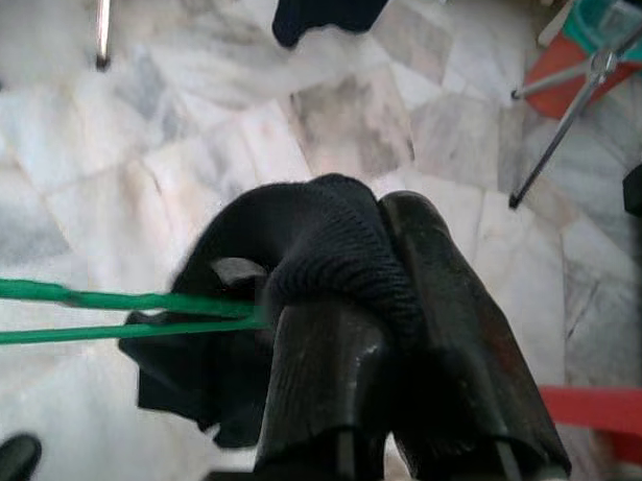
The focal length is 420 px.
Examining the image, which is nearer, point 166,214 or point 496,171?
point 166,214

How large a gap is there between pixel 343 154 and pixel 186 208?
1.303ft

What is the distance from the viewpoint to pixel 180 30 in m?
1.082

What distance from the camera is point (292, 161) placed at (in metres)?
1.001

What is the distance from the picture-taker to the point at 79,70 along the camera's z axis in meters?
0.969

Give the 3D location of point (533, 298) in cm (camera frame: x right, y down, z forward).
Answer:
(50.7, 13.9, 100.8)

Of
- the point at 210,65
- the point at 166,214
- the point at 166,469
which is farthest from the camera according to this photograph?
the point at 210,65

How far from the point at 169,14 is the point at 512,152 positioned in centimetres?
99.6

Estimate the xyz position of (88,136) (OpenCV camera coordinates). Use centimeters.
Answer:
(-50.2, -22.5, 91.2)

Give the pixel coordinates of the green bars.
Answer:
[113,301]

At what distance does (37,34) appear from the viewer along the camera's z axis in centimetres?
97.9

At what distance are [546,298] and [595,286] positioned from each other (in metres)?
0.160

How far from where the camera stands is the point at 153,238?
85.8 cm

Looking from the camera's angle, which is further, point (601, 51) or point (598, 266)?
point (598, 266)

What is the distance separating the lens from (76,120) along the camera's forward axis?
92.0 centimetres

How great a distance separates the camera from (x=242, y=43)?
1113 mm

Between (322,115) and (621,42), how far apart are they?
0.661m

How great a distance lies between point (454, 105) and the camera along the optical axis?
3.959 ft
